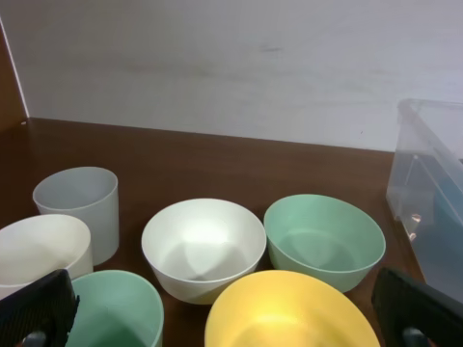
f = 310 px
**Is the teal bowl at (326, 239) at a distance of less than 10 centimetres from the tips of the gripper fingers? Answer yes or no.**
No.

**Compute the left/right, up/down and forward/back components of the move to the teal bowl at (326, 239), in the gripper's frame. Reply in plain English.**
Measured from the fingertips in the gripper's own frame, the teal bowl at (326, 239) lies 12 centimetres to the right, 16 centimetres down and 22 centimetres forward.

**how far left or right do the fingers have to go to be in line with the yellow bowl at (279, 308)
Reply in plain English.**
The lateral shift required before the jaws line up with the yellow bowl at (279, 308) is 4 centimetres to the right.

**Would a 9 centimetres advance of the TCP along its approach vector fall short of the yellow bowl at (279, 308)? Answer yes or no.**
Yes.

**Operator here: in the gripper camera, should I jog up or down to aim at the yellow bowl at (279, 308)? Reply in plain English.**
To point right at the yellow bowl at (279, 308), the image-frame shift for the gripper is down.

